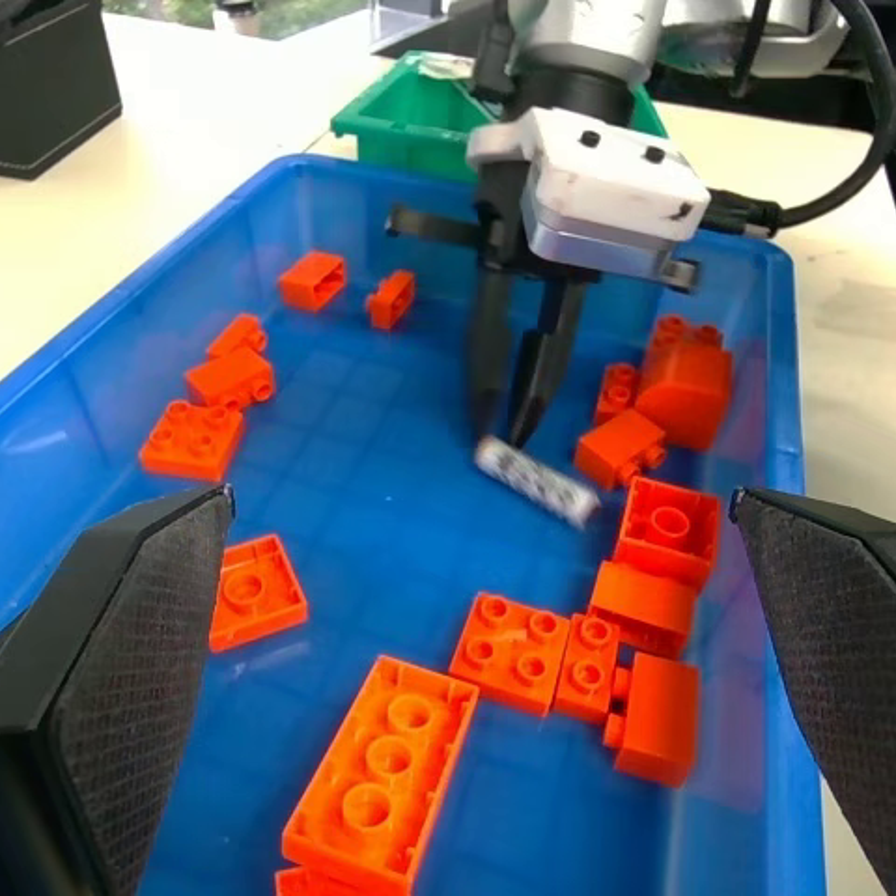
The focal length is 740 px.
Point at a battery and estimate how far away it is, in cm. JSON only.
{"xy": [540, 482], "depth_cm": 26.6}
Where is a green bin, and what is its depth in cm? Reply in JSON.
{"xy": [415, 111], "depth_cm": 43.5}
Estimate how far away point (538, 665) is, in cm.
21.0
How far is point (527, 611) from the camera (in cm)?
22.5
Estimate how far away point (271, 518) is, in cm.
26.0
